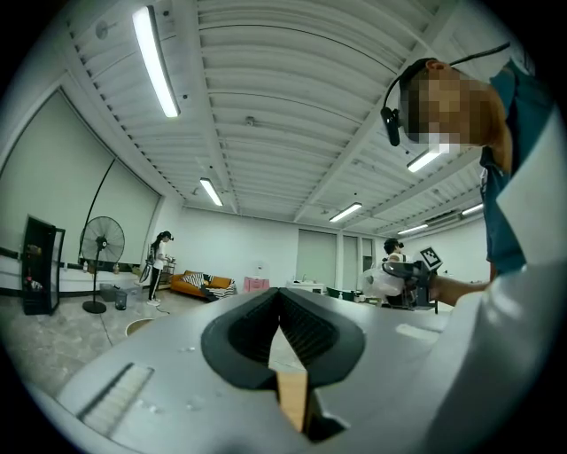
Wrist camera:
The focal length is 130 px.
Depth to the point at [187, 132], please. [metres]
1.574 m
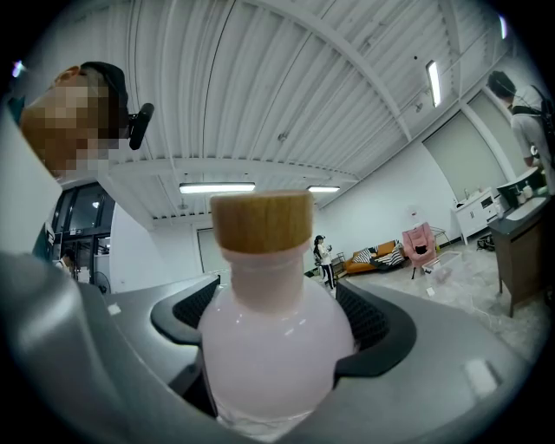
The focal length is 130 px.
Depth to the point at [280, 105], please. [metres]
1.358 m
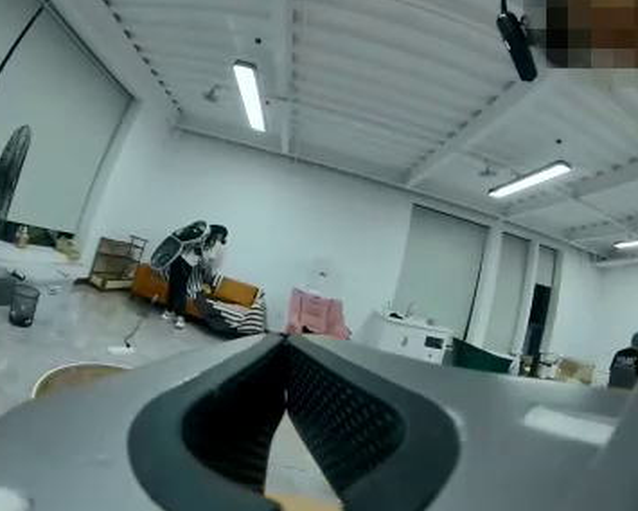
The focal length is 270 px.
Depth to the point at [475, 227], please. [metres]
4.617 m
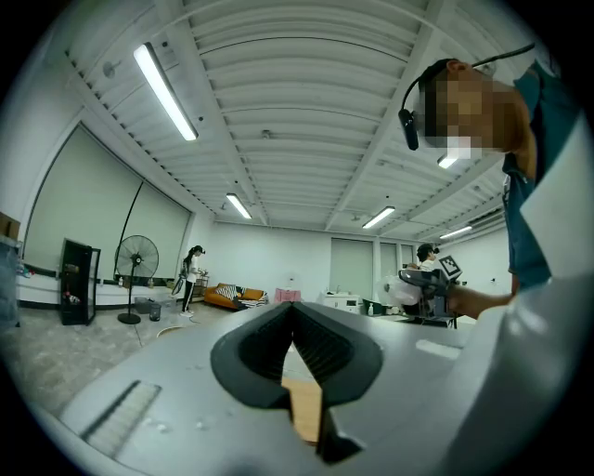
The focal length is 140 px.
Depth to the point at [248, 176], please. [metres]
2.489 m
